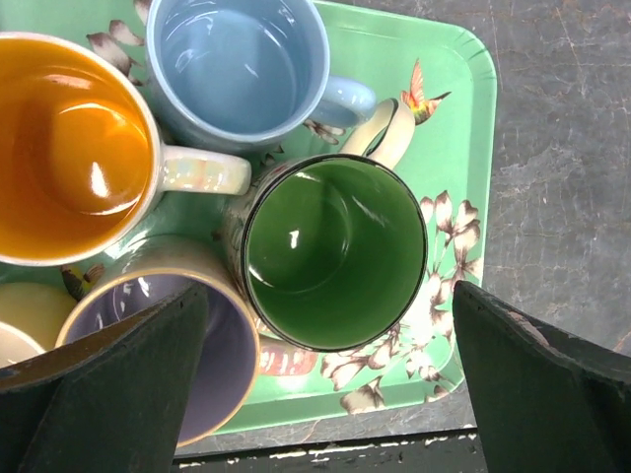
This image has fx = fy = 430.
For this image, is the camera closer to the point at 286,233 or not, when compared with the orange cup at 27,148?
no

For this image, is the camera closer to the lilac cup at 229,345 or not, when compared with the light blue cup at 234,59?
yes

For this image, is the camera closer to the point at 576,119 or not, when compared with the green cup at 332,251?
no

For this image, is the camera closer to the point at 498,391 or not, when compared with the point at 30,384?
no

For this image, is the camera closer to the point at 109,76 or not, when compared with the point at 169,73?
yes

